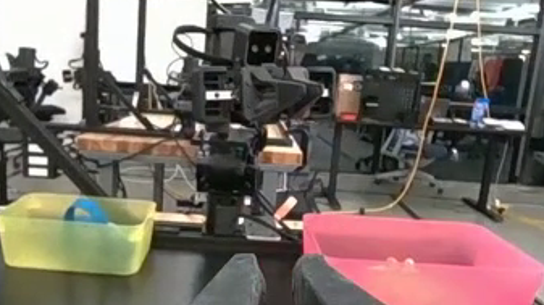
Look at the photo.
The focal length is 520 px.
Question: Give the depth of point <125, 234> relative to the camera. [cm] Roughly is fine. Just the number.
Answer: 62

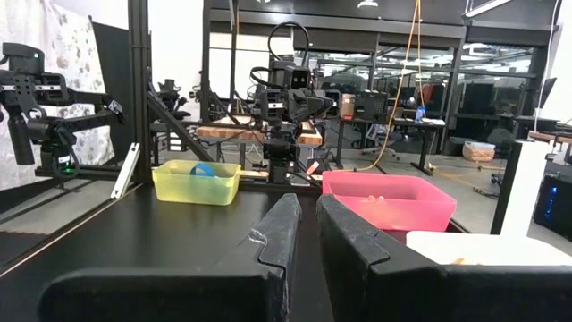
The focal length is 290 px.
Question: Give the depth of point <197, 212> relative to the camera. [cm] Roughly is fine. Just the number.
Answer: 59

